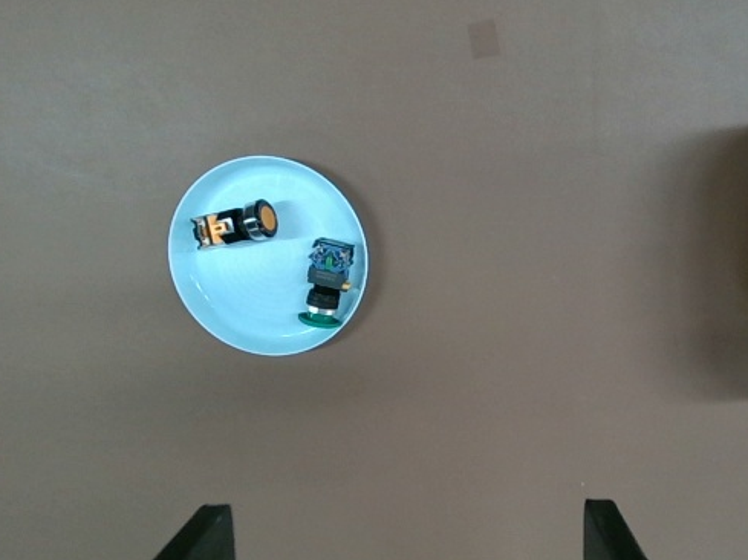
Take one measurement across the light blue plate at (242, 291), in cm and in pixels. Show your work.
Real size ≈ 18.5 cm
Edge pixels: (268, 156), (268, 354)
Apparent size = 354 − 156 = 198 px
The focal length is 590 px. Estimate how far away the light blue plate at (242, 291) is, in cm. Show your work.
Distance from the camera = focal length × real size / apparent size = 590 × 18.5 / 198 = 55.1 cm
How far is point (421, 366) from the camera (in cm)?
57.8
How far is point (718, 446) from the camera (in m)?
0.58
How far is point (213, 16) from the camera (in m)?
0.52
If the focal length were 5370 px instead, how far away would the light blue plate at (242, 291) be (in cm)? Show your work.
Distance from the camera = focal length × real size / apparent size = 5370 × 18.5 / 198 = 501.7 cm
